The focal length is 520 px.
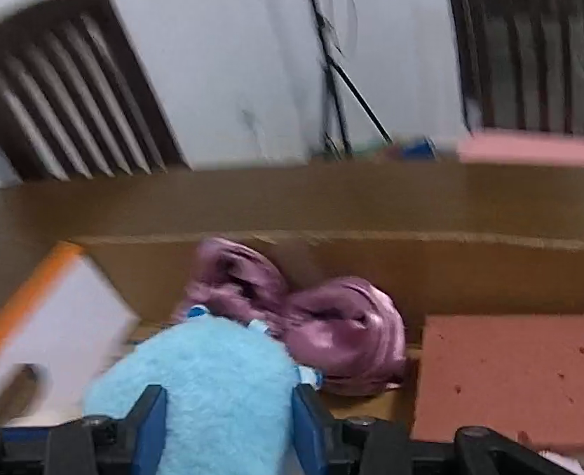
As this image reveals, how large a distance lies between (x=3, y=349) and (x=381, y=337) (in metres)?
0.193

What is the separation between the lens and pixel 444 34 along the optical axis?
1.554 m

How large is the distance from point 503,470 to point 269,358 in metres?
0.079

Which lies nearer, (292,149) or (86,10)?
(86,10)

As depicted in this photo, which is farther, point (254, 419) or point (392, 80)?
point (392, 80)

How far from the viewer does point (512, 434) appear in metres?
0.185

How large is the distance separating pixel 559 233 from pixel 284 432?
0.880 feet

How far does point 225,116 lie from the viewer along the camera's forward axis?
1.416m

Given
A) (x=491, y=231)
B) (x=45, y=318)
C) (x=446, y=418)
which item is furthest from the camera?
(x=491, y=231)

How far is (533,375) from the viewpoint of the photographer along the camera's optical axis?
0.203 m

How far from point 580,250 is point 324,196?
23.4cm

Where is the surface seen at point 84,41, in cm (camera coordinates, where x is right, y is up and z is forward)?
(-36.6, 36.4, 84.7)

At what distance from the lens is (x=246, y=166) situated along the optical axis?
19.28 inches

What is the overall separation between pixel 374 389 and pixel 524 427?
79mm

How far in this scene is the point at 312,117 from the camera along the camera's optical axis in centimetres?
187.3

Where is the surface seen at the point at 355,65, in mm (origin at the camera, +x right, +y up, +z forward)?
(221, 580, 1692)

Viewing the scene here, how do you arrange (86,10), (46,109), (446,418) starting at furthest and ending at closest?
(86,10) > (46,109) > (446,418)

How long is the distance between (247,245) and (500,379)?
0.140 meters

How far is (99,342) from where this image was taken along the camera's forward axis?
29.9 centimetres

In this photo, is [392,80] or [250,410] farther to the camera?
[392,80]

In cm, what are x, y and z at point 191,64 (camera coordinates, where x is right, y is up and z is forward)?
(-24.7, 44.2, 126.0)

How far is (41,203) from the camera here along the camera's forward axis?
55.6 cm

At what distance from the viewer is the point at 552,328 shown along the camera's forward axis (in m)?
0.220
